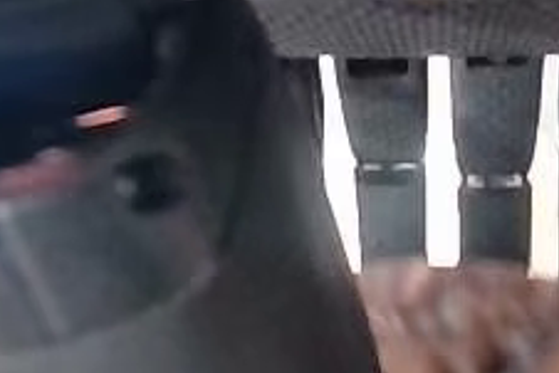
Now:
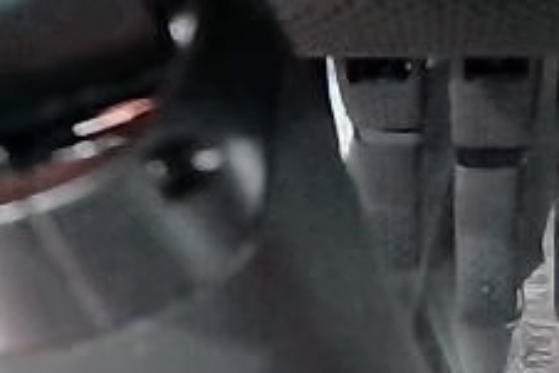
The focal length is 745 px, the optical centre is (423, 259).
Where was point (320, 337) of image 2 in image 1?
on the gripper
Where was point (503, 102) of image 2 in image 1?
moved
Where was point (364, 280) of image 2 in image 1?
on the gripper
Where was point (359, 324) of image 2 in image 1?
on the gripper
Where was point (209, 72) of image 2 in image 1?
on the gripper
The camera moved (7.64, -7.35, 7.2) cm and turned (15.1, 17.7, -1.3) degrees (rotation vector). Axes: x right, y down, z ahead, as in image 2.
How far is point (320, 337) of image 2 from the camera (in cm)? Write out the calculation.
Same point in image 1: it moves with the camera, so can't triangulate
Estimated depth ≈ 8.0 cm
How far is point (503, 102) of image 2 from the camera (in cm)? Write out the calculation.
Same point in image 1: it moved, so can't triangulate
Estimated depth ≈ 13.1 cm
